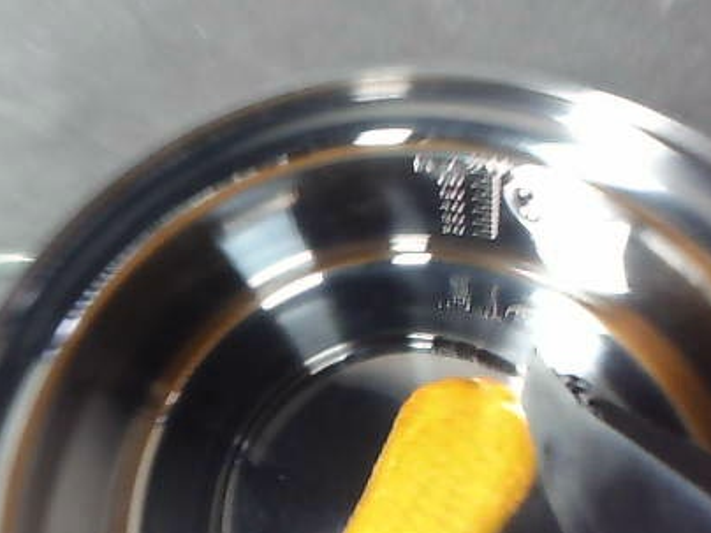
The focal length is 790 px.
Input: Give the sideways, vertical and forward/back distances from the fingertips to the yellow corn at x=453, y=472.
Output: 5.3 cm to the right, 6.8 cm down, 6.5 cm forward.
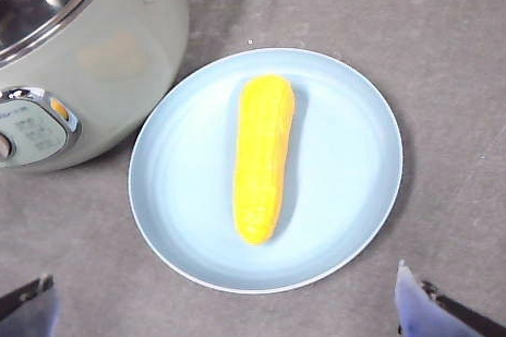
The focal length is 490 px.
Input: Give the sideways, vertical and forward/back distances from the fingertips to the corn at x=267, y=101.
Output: 2.7 cm to the right, 0.5 cm up, 24.2 cm forward.
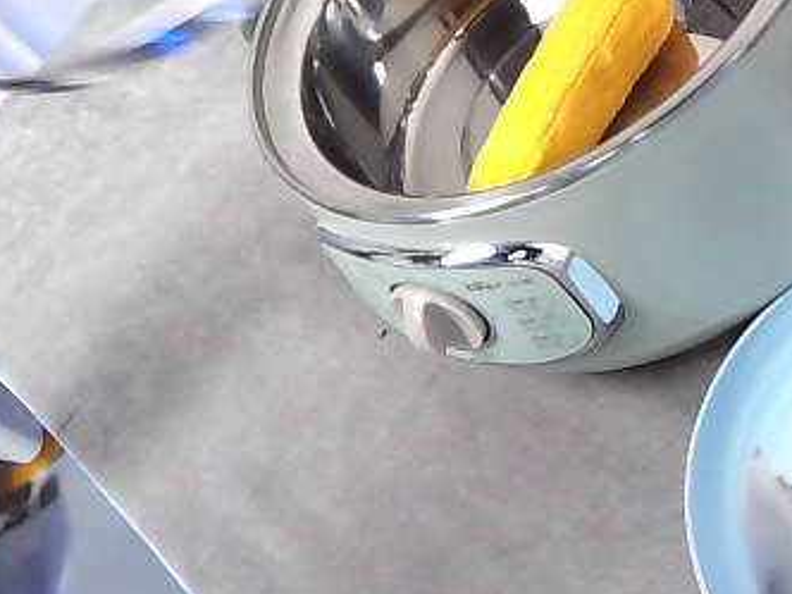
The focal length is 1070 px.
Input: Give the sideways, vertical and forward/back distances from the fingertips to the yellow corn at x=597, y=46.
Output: 7.4 cm to the right, 1.0 cm up, 31.8 cm forward.
